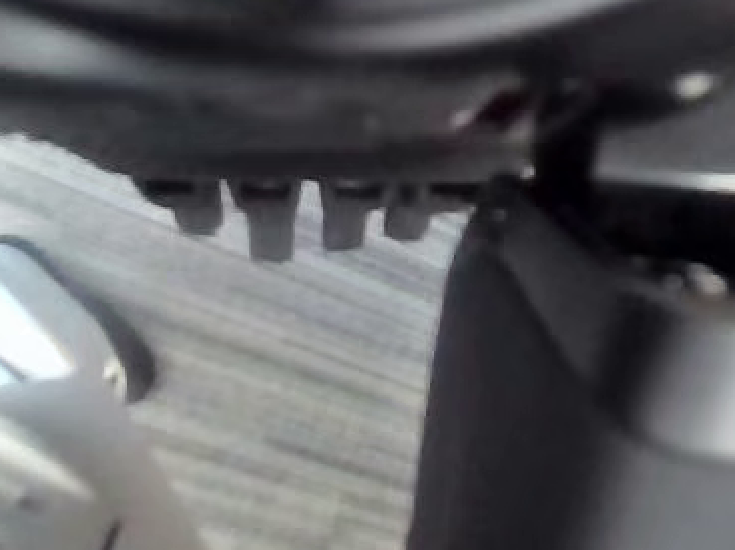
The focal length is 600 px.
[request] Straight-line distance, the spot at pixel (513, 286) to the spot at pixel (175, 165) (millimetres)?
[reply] Somewhere around 40 millimetres.
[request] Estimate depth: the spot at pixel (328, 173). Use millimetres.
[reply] Approximately 74 millimetres.
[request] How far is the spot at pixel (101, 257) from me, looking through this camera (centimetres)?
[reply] Around 52.4 centimetres.
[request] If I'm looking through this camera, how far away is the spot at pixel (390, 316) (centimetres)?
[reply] Maybe 64.2 centimetres.
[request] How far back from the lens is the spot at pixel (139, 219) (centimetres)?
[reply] Maybe 53.9 centimetres.
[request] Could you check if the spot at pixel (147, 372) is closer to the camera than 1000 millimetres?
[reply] Yes.
